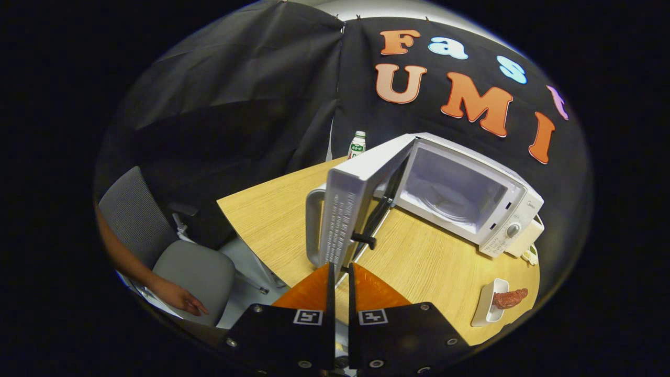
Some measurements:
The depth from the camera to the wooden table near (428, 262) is 33 cm.
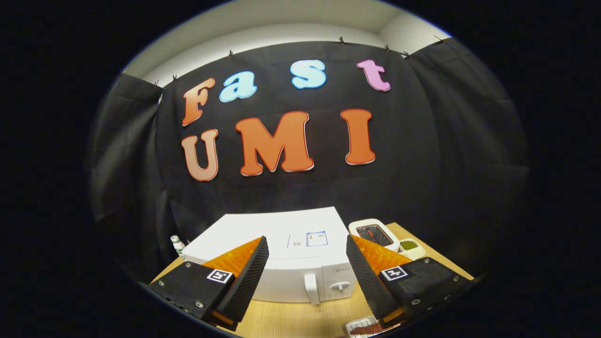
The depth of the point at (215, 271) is 7 cm.
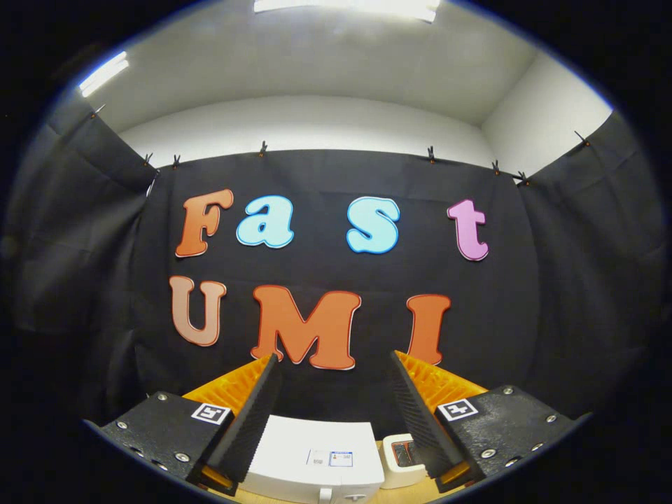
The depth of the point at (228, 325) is 68 cm.
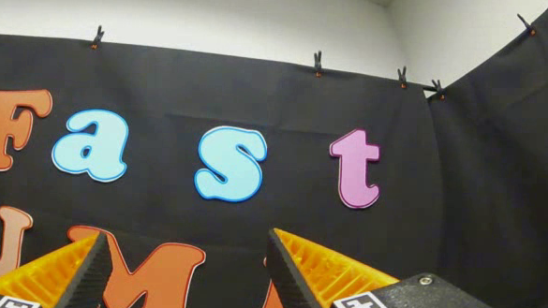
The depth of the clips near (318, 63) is 101 cm.
